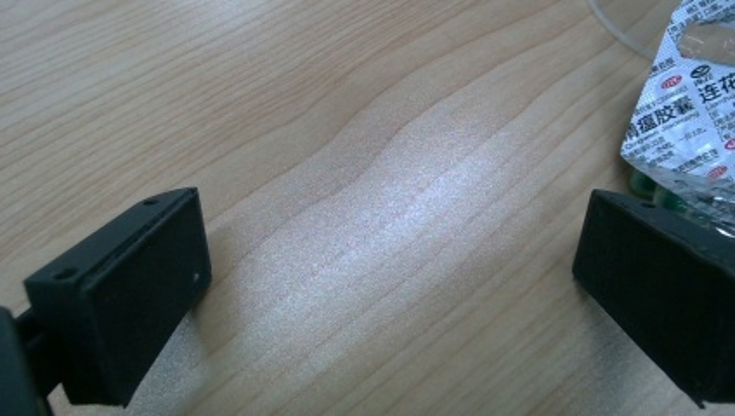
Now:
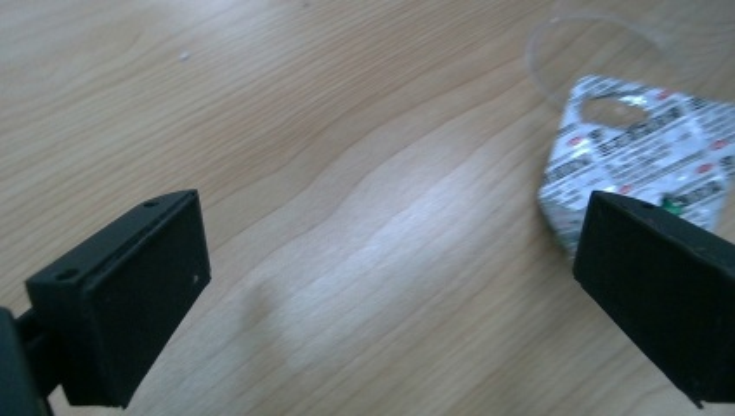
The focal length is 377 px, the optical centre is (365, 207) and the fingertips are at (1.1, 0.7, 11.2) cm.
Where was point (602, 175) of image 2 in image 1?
[703, 126]
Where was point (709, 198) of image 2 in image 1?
out of view
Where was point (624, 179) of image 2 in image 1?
[731, 131]
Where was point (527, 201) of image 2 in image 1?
[605, 159]
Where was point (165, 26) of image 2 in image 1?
out of view
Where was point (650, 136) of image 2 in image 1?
out of view
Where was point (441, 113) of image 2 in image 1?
[490, 55]
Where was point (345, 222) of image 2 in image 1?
[380, 183]
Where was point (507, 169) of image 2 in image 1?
[574, 121]
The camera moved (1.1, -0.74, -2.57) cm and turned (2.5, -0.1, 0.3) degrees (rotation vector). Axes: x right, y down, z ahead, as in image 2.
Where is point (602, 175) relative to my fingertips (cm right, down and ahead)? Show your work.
Same point in image 1: (703, 126)
Lens distortion: small
With the camera's turn undone = (703, 126) rotated by (-2.5, 0.1, -0.3) degrees = (701, 141)
Parallax in x = 701 - 602 = 99 px
Pixels from centre = 701 - 365 = 336 px
Depth = (focal length × move right - pixels from centre × move ahead) / parallax = (377 × 1.1 - 336 × (-2.57)) / 99 = (414.7 - (-863.52)) / 99 = 1278.22 / 99 = 12.9 cm
Right of the camera = (x - centre x) × depth / focal length = (602 - 365) × 12.9 / 377 = 8.1 cm
Down from the camera = (y - centre y) × depth / focal length = (175 - 207) × 12.9 / 377 = -1.1 cm
From the fingertips = (right, down, depth) - fingertips = (8.1, -1.1, 12.9) - (1.1, 0.7, 11.2) = (7.0, -1.8, 1.7) cm
Between the fingers? no
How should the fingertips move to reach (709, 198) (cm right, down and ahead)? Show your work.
Same point in image 1: out of view, so can't triangulate
Depth ≈ 12.4 cm
Right of the camera ≈ 11.5 cm
Down from the camera ≈ -0.3 cm
From the fingertips = (right, down, depth) - fingertips = (11.5, -0.3, 12.4) - (1.1, 0.7, 11.2) = (10.4, -1.0, 1.2) cm
Between the fingers? no
